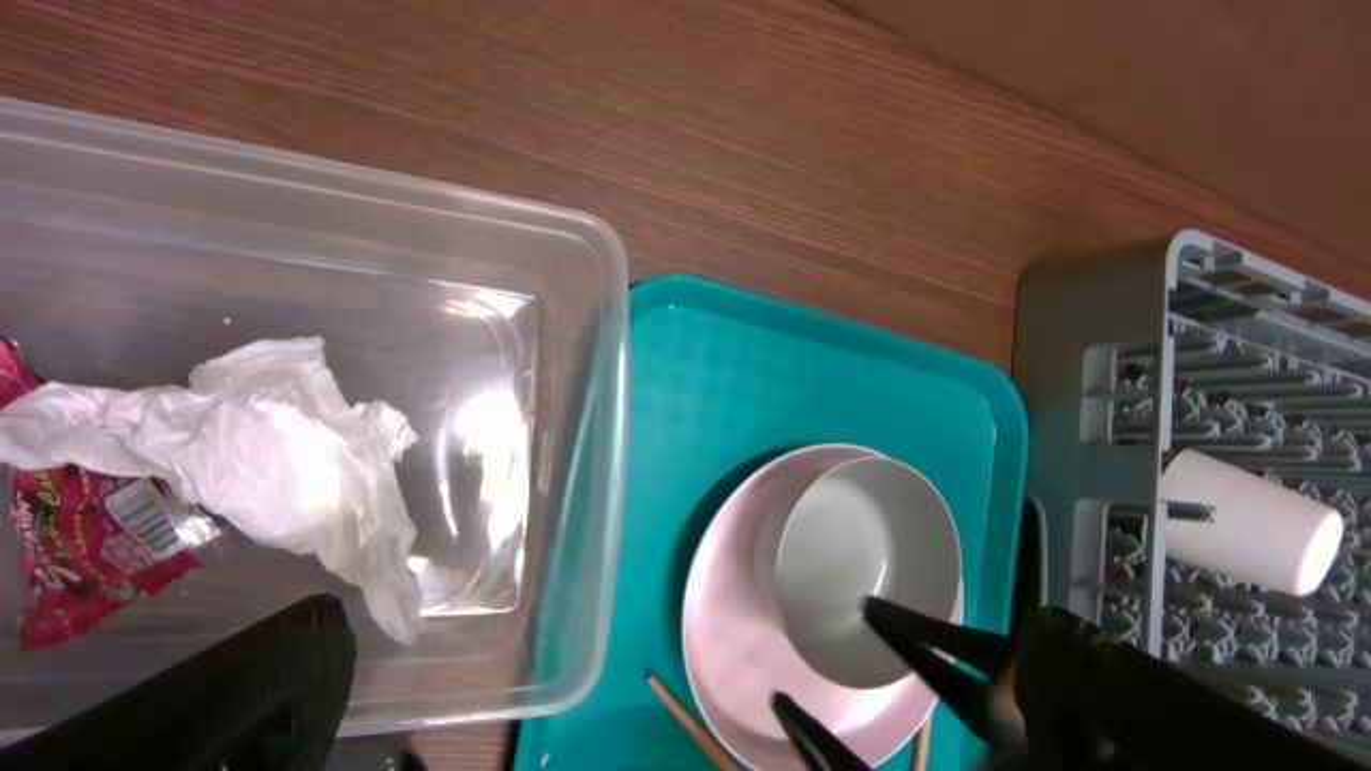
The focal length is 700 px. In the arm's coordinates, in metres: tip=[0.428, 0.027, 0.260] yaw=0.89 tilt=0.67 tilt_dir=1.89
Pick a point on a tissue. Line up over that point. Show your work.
Tissue: pixel (260, 446)
Going straight down, the gripper lands at: (466, 503)
Offset right in the picture ≈ -0.082 m
Offset up in the picture ≈ 0.025 m
Picture right, in the arm's axes = (cos(yaw), sin(yaw)) = (cos(0.89), sin(0.89)) = (0.629, 0.777)
Picture up, in the arm's axes = (-sin(yaw), cos(yaw)) = (-0.777, 0.629)
Move = offset right × picture right + offset up × picture up = -0.082 × (0.629, 0.777) + 0.025 × (-0.777, 0.629) = (-0.071, -0.048) m
Goal = tip + move = (0.428, 0.027) + (-0.071, -0.048) = (0.357, -0.021) m
Distance to move = √((-0.071)² + (-0.048)²) = 0.086 m
Lined up before the move (within 0.02 m)? 0.086 ≥ 0.02, so no
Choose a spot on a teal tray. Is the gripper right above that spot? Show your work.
Teal tray: pixel (763, 378)
Going straight down, the gripper lands at: (466, 503)
Offset right in the picture ≈ 0.164 m
Offset up in the picture ≈ 0.069 m
Picture right, in the arm's axes = (cos(yaw), sin(yaw)) = (cos(0.89), sin(0.89)) = (0.629, 0.777)
Picture up, in the arm's axes = (-sin(yaw), cos(yaw)) = (-0.777, 0.629)
Move = offset right × picture right + offset up × picture up = 0.164 × (0.629, 0.777) + 0.069 × (-0.777, 0.629) = (0.050, 0.171) m
Goal = tip + move = (0.428, 0.027) + (0.050, 0.171) = (0.478, 0.198) m
Distance to move = √(0.050² + 0.171²) = 0.178 m
Lined up (within 0.02 m)? 0.178 ≥ 0.02, so no
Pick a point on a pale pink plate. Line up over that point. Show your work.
Pale pink plate: pixel (744, 662)
Going straight down, the gripper lands at: (466, 503)
Offset right in the picture ≈ 0.150 m
Offset up in the picture ≈ -0.090 m
Picture right, in the arm's axes = (cos(yaw), sin(yaw)) = (cos(0.89), sin(0.89)) = (0.629, 0.777)
Picture up, in the arm's axes = (-sin(yaw), cos(yaw)) = (-0.777, 0.629)
Move = offset right × picture right + offset up × picture up = 0.150 × (0.629, 0.777) + (-0.090) × (-0.777, 0.629) = (0.164, 0.060) m
Goal = tip + move = (0.428, 0.027) + (0.164, 0.060) = (0.592, 0.087) m
Distance to move = √(0.164² + 0.060²) = 0.175 m
Lined up before the move (within 0.02 m)? 0.175 ≥ 0.02, so no
